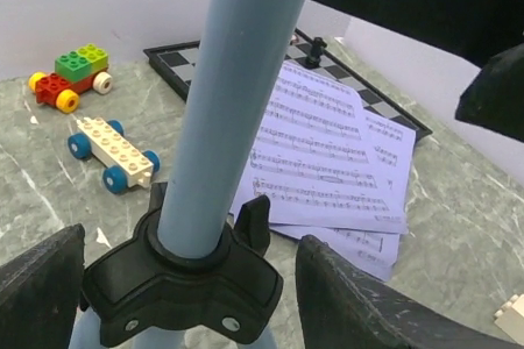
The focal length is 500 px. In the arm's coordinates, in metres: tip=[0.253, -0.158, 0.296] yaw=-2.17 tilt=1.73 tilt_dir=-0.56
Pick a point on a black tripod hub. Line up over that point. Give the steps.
Black tripod hub: at (149, 289)
Where the gripper would land: (191, 241)
Offset right in the image ≈ -0.009 m
Offset up in the image ≈ -0.012 m
Image right, in the arm's axes = (cos(yaw), sin(yaw)) = (cos(-2.17), sin(-2.17)) = (-0.564, -0.826)
Image up, in the arm's axes = (-sin(yaw), cos(yaw)) = (0.826, -0.564)
Move = offset right × image right + offset up × image up = -0.009 × (-0.564, -0.826) + (-0.012) × (0.826, -0.564) = (-0.005, 0.014) m
New position = tip + move = (0.253, -0.158) + (-0.005, 0.014) = (0.248, -0.144) m
Distance to move = √((-0.005)² + 0.014²) = 0.015 m
Already lined up (within 0.02 m)? 0.015 < 0.02, so yes
